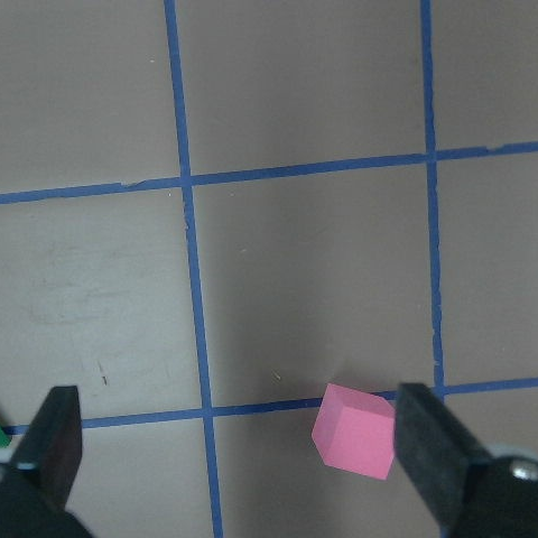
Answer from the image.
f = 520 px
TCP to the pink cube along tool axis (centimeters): 28.4
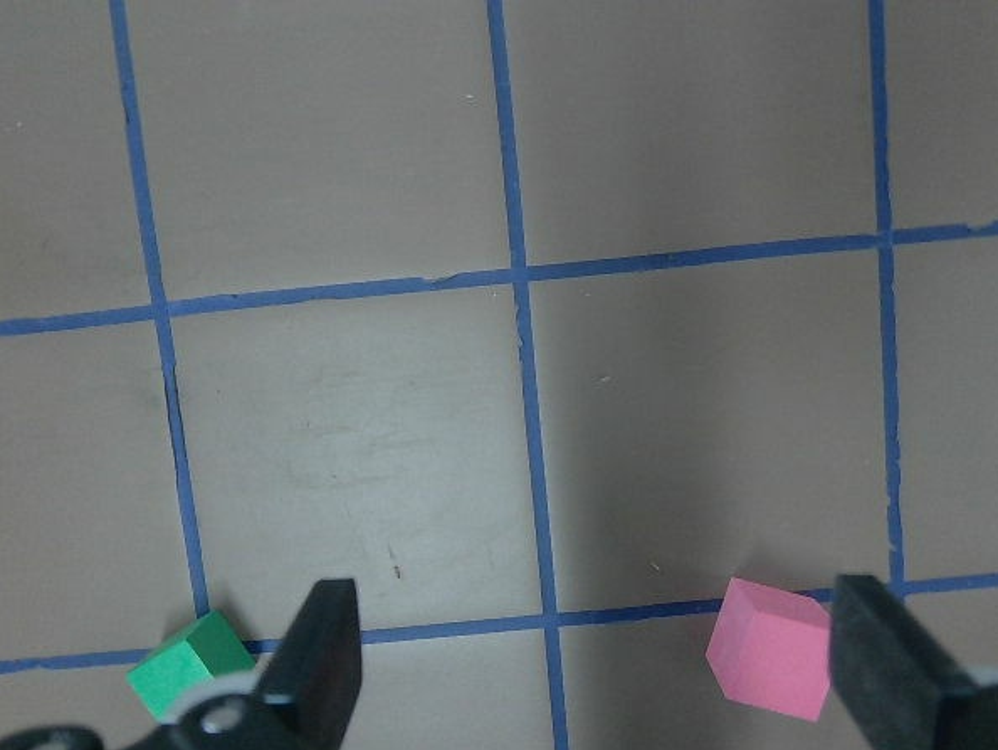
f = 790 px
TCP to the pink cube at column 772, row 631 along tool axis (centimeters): 28.6
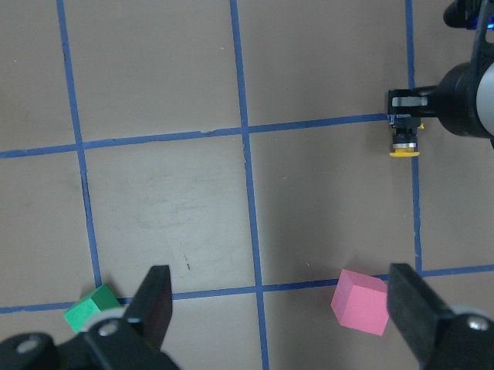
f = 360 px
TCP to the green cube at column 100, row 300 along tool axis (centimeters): 30.9
